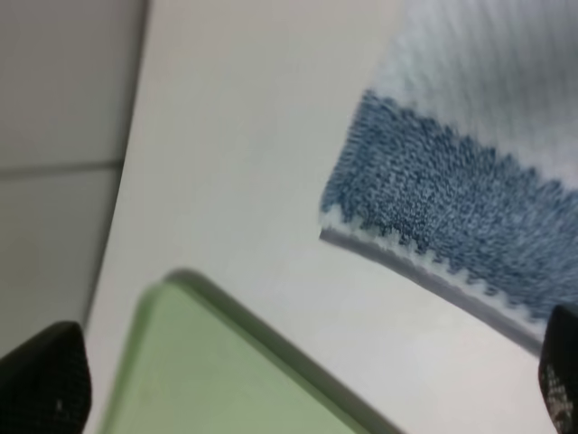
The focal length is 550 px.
left/right + up/down from the gripper's centerline to the towel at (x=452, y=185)
In millimetres, please. Answer in JSON. Use signs: + is right and up.
Answer: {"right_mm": 58, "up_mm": 6}
Along the gripper's pointing direction, how far is the fingertip plane from the towel in millimetres? Answer in JSON.
Answer: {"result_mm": 97}
